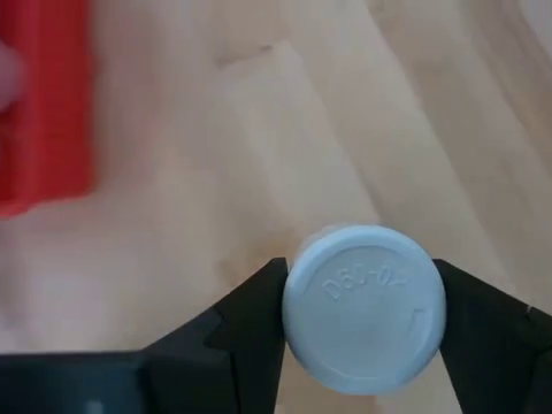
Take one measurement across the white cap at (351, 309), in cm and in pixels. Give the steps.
Real size ≈ 3.9 cm
Opposite edges: (283, 309), (445, 309)
Apparent size = 445 - 283 = 162 px
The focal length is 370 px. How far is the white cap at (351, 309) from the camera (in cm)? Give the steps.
Distance from the camera = focal length · real size / apparent size = 370 · 3.9 / 162 = 8.9 cm
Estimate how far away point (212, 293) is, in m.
0.19
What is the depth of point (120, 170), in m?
0.20
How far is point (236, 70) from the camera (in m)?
0.20
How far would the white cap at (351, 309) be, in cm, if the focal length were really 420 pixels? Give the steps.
Distance from the camera = focal length · real size / apparent size = 420 · 3.9 / 162 = 10.1 cm
